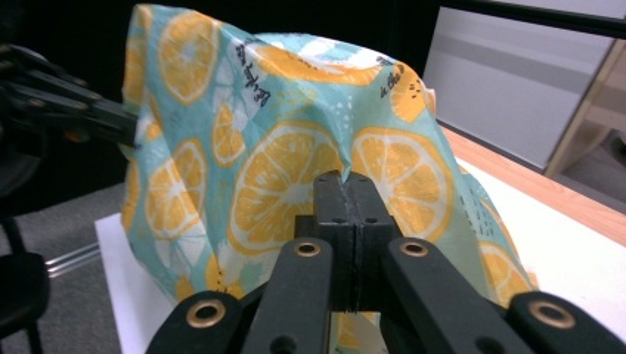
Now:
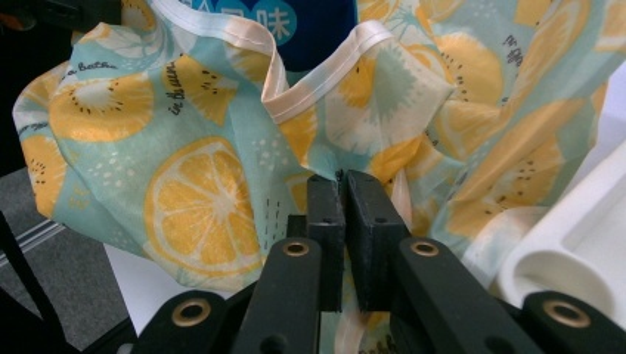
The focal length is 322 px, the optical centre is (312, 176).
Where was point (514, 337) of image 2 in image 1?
on the gripper
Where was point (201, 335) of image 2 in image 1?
on the gripper
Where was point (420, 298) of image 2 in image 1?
on the gripper
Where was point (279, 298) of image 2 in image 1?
on the gripper
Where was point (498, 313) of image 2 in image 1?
on the gripper
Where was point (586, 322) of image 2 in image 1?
on the gripper
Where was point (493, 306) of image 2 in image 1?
on the gripper
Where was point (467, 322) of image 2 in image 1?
on the gripper
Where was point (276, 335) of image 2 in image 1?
on the gripper
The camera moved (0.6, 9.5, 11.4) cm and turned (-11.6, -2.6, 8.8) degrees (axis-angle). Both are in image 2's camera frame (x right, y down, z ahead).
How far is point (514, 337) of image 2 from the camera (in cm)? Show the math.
Same point in image 1: it moves with the camera, so can't triangulate
Depth ≈ 4.6 cm
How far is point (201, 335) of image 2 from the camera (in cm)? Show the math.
Same point in image 1: it moves with the camera, so can't triangulate
Depth ≈ 5.0 cm
